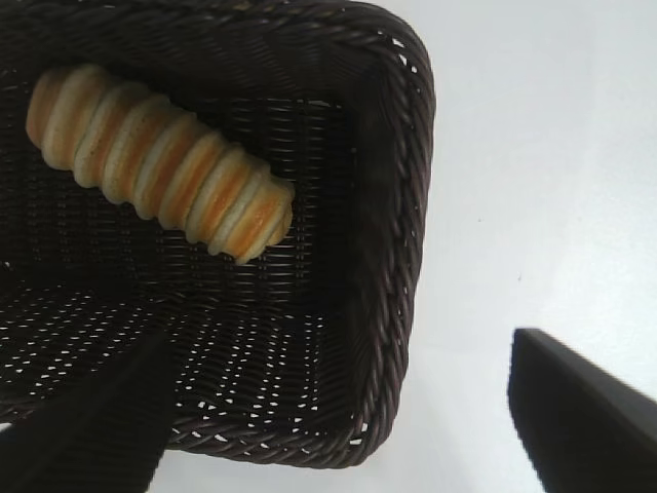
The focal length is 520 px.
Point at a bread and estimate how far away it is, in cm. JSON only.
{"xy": [99, 125], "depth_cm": 25.2}
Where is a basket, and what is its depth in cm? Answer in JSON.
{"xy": [291, 339], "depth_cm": 29.0}
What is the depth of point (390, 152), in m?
0.202
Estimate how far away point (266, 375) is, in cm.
26.4
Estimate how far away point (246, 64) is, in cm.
24.1
